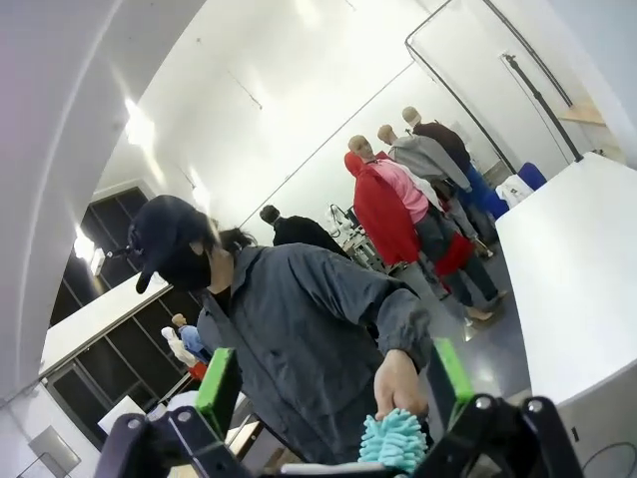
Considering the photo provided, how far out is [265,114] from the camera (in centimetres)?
501.8

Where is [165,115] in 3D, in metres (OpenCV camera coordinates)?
(-2.457, -2.011, 5.299)

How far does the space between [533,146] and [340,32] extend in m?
2.843

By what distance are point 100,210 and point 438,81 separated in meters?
5.573

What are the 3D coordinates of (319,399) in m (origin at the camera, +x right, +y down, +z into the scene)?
(0.004, 0.364, 0.773)

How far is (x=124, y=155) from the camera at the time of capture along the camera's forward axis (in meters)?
5.730

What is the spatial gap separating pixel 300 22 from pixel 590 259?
185.87 inches

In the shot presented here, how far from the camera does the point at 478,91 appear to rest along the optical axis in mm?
3894

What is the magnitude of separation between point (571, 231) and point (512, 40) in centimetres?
342.2

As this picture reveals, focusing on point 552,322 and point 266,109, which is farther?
point 266,109

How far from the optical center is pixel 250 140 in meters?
5.226

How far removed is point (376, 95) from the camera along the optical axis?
458.2 cm

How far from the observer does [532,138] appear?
3716mm

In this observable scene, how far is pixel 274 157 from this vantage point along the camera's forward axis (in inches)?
207.41

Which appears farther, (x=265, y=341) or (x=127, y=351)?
(x=127, y=351)

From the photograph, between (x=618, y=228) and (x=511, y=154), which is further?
(x=511, y=154)

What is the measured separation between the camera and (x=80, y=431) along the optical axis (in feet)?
14.164
